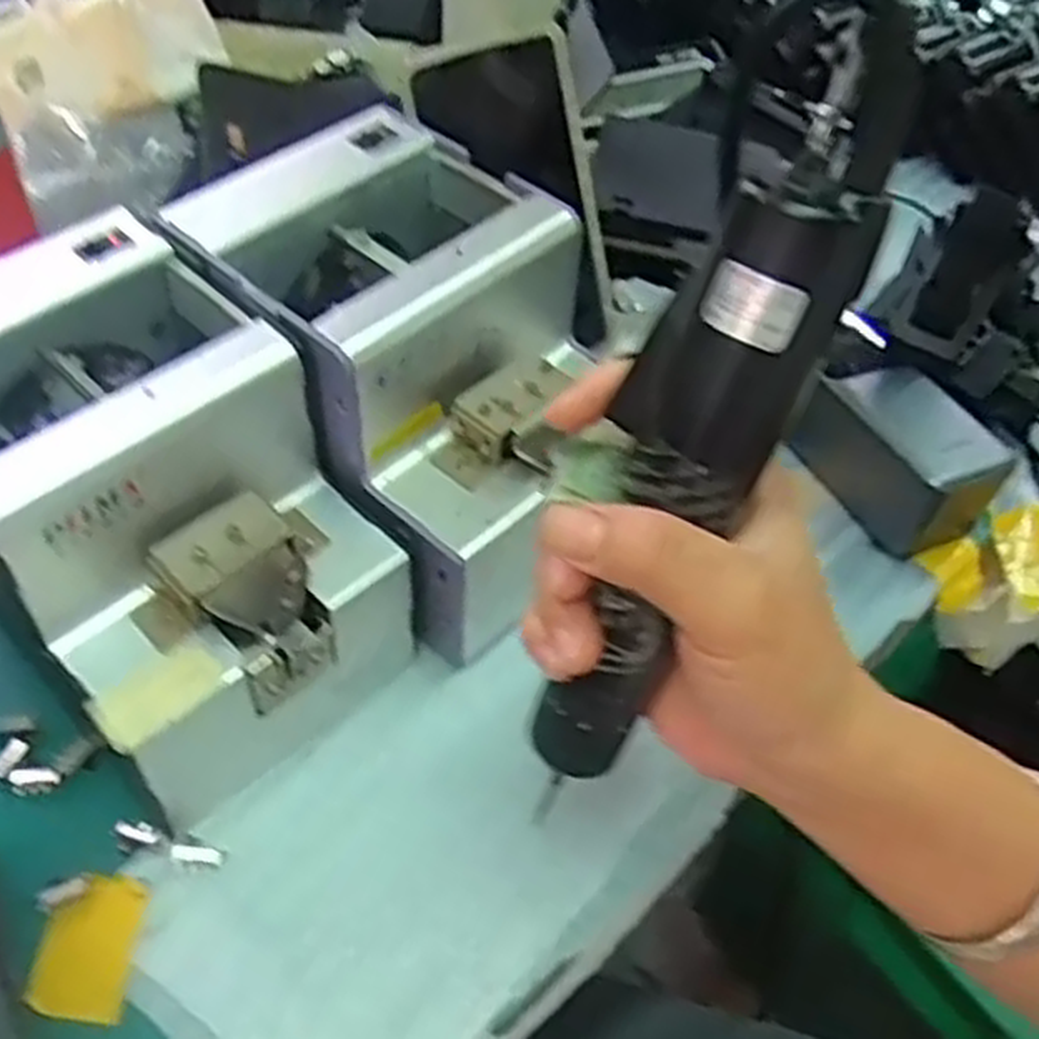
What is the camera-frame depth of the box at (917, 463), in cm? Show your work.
Edges: (819, 375), (980, 515)
Actual size across the view ~ 10.4 cm
Size in the image = sqrt((980 - 819)**2 + (515 - 375)**2) = 213 px
Focal length ~ 1030 px
Depth = focal length * actual size / size in the image = 1030 * 10.4 / 213 = 50.3 cm
